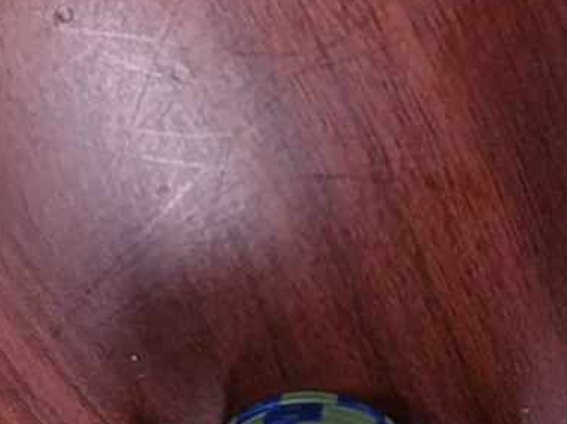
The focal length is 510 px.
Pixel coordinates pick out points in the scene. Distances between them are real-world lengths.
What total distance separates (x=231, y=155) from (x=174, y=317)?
0.102 ft

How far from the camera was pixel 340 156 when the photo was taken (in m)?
0.076

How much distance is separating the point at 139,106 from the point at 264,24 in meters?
0.024

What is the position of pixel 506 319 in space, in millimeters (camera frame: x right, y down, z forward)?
(39, 19, 80)

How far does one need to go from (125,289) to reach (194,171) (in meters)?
0.026

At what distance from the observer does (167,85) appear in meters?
0.076

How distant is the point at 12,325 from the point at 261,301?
2.14 inches

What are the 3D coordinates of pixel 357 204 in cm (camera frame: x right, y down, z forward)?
(1.2, -0.1, 7.8)

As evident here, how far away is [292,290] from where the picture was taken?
0.083m

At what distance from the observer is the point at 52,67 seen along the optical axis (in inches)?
3.06

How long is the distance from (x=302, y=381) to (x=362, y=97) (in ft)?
0.166

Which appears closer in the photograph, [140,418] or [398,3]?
[398,3]

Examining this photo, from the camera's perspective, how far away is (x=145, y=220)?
0.273ft

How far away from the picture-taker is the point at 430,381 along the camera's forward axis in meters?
0.085

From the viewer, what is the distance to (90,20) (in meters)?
0.075

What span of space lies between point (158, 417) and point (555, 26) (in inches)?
3.99

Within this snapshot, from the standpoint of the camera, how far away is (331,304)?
8.3 cm

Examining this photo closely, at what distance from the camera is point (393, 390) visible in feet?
0.284

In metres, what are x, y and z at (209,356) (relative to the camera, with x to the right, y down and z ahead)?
(-0.014, 0.026, 0.089)
